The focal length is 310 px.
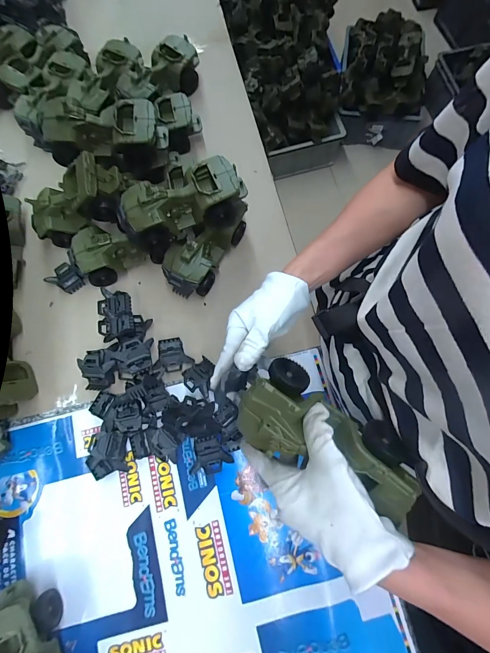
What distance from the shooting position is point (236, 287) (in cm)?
58.0

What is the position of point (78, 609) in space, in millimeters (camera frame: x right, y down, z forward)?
(-238, 405, 443)

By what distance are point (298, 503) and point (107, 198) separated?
1.618 ft

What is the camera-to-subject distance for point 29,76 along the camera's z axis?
0.602m

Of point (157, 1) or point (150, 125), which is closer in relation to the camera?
point (150, 125)

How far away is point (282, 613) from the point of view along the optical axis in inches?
17.27

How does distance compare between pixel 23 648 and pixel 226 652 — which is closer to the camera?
pixel 23 648

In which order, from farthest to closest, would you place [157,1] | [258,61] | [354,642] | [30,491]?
[258,61]
[157,1]
[30,491]
[354,642]

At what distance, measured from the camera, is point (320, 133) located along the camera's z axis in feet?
4.029

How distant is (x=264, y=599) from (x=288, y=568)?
0.053m

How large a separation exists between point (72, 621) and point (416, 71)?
6.074 feet

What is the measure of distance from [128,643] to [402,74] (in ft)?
5.837

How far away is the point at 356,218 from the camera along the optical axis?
344mm

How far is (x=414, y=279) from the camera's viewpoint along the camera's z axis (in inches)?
9.08

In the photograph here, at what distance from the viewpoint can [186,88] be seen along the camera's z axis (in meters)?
0.646

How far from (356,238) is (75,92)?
626mm

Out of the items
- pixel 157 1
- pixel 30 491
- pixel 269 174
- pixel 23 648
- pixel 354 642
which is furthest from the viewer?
pixel 157 1

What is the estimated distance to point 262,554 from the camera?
458 mm

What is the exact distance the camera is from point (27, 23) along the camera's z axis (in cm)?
68.5

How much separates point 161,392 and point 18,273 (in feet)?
1.138

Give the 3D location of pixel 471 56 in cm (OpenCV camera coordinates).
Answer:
(92.5, -110.5, 126.3)

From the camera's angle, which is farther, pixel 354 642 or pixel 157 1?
pixel 157 1

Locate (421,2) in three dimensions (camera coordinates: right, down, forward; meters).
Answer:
(0.870, -1.602, 1.526)
